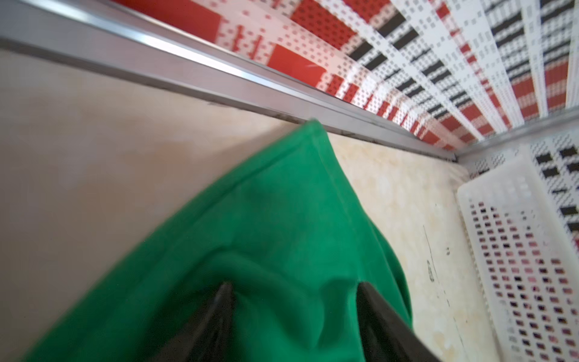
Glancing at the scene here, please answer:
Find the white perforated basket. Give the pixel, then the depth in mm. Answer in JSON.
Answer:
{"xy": [501, 193], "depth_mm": 318}

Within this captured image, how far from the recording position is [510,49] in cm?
24.3

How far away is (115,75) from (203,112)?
0.041 meters

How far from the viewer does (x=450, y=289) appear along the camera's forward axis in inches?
10.21

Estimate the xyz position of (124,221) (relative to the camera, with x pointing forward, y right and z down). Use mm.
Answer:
(85, -71, 17)

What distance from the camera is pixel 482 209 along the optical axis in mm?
339

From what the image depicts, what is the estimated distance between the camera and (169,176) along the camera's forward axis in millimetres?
100

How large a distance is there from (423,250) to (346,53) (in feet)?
0.751

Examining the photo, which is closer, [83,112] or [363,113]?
[83,112]

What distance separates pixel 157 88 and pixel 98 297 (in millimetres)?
92

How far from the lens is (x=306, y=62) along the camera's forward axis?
0.686 ft

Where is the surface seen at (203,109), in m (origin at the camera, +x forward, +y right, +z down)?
(0.121, -0.054, -0.039)

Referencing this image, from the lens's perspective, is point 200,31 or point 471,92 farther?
point 471,92

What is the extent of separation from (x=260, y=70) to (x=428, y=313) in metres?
0.279

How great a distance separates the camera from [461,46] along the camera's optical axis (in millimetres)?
229

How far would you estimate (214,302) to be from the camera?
7.9 cm

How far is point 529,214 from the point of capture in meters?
0.284

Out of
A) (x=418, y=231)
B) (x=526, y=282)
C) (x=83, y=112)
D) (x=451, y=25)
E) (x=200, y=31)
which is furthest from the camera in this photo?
(x=526, y=282)
